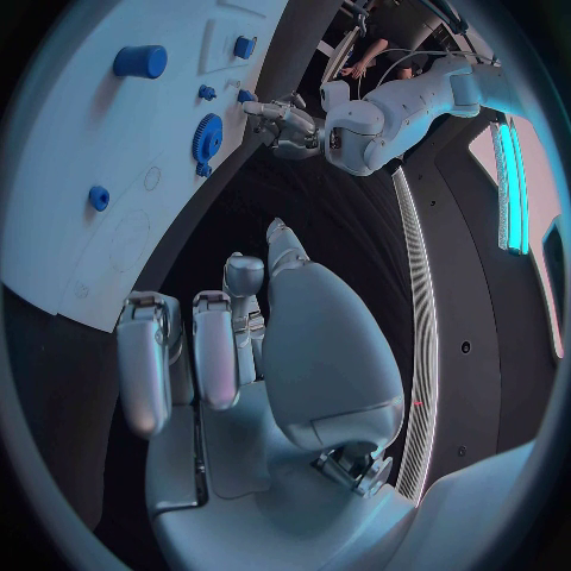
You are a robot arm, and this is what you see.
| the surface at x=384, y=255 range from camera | 115 cm |
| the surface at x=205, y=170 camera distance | 21 cm |
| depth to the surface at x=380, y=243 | 116 cm |
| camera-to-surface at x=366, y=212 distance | 120 cm |
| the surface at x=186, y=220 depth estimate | 27 cm |
